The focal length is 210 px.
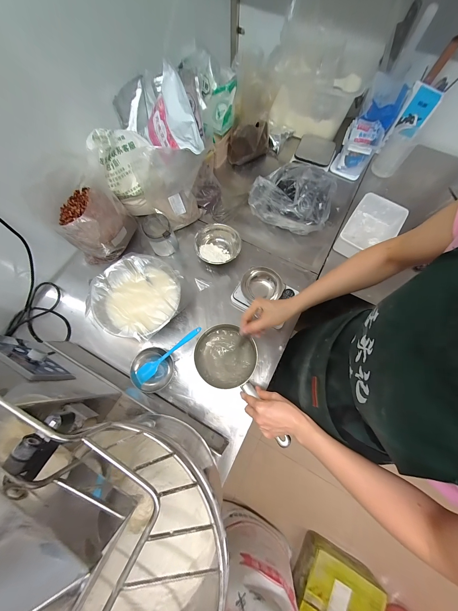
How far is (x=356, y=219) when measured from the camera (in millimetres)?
767

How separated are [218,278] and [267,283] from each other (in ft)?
0.555

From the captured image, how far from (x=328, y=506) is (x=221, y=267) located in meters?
1.440

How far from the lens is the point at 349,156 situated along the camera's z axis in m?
0.782

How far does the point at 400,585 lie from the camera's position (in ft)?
3.361

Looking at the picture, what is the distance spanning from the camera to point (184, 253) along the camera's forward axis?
73.5 cm

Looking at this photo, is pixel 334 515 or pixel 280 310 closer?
pixel 280 310

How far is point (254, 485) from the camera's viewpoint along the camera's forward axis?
1165 millimetres

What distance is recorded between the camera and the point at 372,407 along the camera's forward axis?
0.923ft

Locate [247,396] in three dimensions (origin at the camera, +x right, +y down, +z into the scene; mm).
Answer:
(43, 210, 492)

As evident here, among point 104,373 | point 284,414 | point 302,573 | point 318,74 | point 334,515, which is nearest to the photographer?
point 284,414

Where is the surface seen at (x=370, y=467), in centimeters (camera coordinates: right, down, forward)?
(23.0, 26.1, 34.4)

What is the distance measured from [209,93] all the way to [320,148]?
465 mm

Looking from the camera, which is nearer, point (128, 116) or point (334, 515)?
point (128, 116)

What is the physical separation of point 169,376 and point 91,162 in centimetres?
55.8

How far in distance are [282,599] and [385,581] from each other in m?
0.754

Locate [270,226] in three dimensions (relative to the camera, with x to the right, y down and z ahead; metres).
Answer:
(0.148, -0.281, 0.761)

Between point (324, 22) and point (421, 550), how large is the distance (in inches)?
57.19

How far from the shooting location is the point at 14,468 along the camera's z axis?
0.563 ft

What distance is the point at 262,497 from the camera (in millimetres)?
1154

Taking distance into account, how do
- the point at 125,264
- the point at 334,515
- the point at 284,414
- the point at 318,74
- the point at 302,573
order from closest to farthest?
the point at 284,414, the point at 125,264, the point at 318,74, the point at 302,573, the point at 334,515

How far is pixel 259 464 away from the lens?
120.4 centimetres

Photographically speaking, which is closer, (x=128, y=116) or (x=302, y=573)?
(x=128, y=116)
